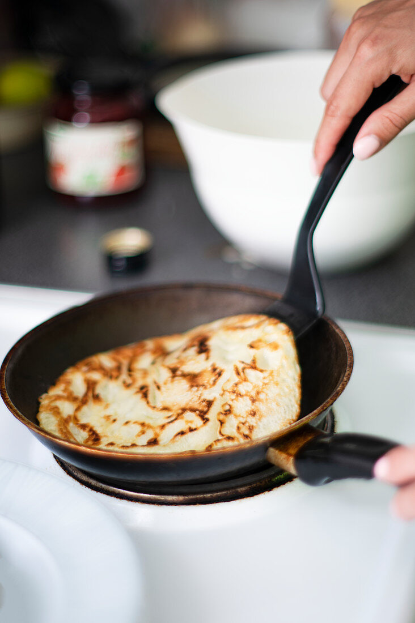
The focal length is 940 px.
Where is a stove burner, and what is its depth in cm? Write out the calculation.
Pixel: (197, 489)
Endpoints: (72, 477), (331, 431)
Size in the image = √((331 - 72)² + (477 - 431)²) = 263 px
True size ≈ 16.0 cm
Depth = focal length × true size / size in the image = 940 × 16.0 / 263 = 57.2 cm
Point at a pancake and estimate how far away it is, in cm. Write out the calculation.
Pixel: (181, 388)
Endpoints: (39, 415), (297, 368)
Size in the image = √((297 - 39)² + (415 - 368)²) = 262 px
True size ≈ 17.1 cm
Depth = focal length × true size / size in the image = 940 × 17.1 / 262 = 61.4 cm
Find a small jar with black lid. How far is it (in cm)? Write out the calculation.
Pixel: (94, 132)
Endpoints: (91, 201), (98, 58)
Size in the image = √((98 - 91)² + (201 - 58)²) = 143 px
True size ≈ 14.1 cm
Depth = focal length × true size / size in the image = 940 × 14.1 / 143 = 92.7 cm
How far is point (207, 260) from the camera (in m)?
0.90
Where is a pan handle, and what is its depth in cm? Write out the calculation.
Pixel: (329, 455)
Endpoints: (266, 456), (397, 444)
Size in the image = √((397 - 266)² + (456 - 444)²) = 132 px
True size ≈ 7.3 cm
Depth = focal length × true size / size in the image = 940 × 7.3 / 132 = 52.0 cm
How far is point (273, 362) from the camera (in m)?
0.61
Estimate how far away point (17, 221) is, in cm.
97.6
